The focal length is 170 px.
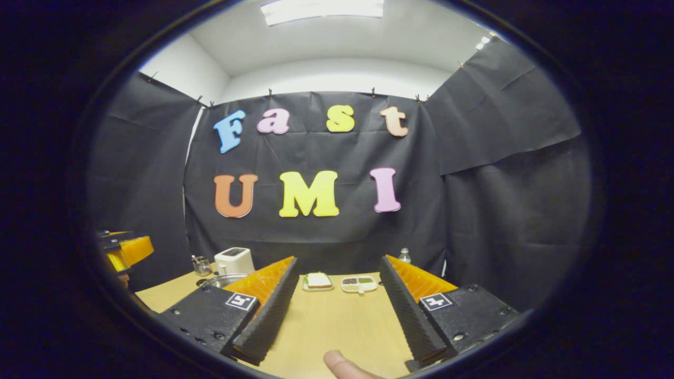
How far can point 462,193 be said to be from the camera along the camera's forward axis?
0.815 meters

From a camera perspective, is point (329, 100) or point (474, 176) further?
point (329, 100)

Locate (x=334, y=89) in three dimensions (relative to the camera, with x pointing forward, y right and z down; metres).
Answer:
(1.318, -0.037, -1.123)

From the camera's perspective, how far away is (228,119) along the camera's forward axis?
1003 mm

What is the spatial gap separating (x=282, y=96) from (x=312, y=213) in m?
1.097

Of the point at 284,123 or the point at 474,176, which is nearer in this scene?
the point at 474,176

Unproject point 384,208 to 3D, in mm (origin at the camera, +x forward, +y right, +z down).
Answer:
(949, 267, 100)

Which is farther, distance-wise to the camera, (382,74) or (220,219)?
(382,74)

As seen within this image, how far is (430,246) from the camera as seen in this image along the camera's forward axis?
0.912 metres

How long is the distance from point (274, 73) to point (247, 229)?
1604mm

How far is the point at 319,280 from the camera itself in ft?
2.148

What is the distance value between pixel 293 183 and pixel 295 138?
36.9 centimetres

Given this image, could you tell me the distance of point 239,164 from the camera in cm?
101.8

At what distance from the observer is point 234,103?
102.2 cm

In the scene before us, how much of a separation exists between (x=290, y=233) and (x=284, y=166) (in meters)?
0.474

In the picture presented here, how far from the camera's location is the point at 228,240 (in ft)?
3.024

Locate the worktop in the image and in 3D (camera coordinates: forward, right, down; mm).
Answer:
[337,321], at (362, -2, 428)

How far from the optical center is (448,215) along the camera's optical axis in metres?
0.928
